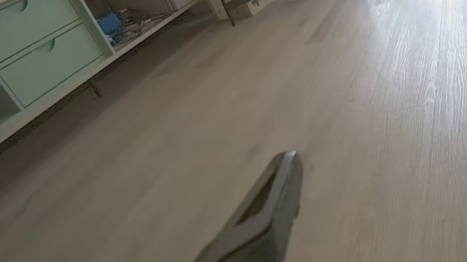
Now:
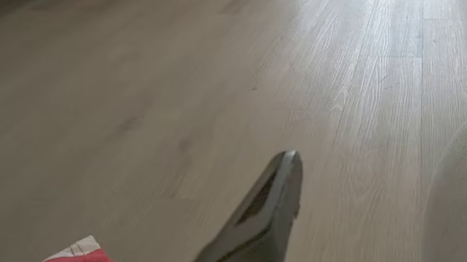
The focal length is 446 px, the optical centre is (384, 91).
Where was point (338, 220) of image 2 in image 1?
[451, 195]
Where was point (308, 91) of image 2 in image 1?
[400, 93]
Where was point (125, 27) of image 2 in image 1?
[232, 73]
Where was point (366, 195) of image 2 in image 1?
out of view
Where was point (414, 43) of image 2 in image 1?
out of view
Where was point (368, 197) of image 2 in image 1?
out of view
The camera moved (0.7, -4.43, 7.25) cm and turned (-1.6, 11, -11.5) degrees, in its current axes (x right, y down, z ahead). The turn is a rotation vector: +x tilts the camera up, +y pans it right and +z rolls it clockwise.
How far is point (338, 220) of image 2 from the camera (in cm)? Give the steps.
Match in image 1: (451, 195)
Lens distortion: small
Corrected for the turn = (451, 195) rotated by (1.6, -11, 11.5) degrees = (345, 184)
Parallax in y = 184 − 220 = -36 px
Pixels from centre = 184 − 91 = 93 px
Depth = (focal length × move down − pixels from centre × move ahead) / parallax = (446 × (-4.43) − 93 × 7.25) / (-36) = (-1975.78 − 674.25) / (-36) = -2650.03 / (-36) = 73.6 cm
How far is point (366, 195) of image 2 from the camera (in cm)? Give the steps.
Match in image 1: out of view, so can't triangulate
Depth by eye ≈ 79.9 cm
